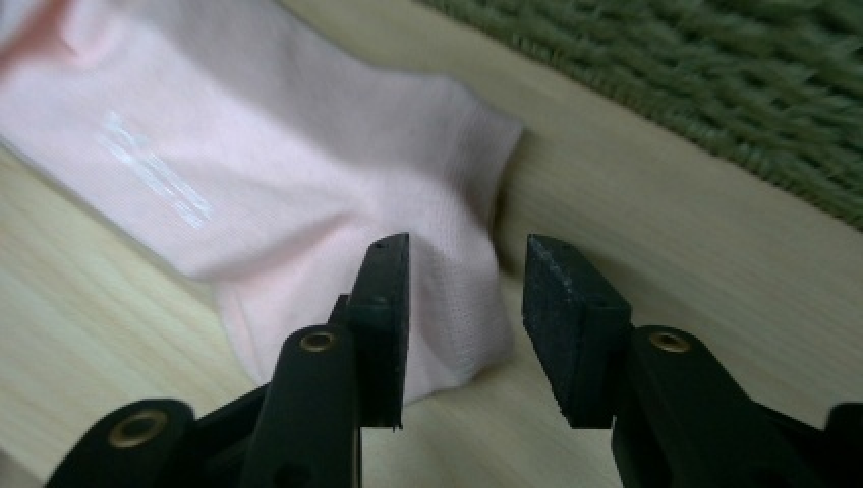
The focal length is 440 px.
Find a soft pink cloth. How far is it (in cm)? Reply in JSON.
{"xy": [265, 153], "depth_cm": 10.7}
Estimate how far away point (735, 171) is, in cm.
12.6
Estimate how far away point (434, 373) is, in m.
0.107
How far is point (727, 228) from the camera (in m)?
0.125
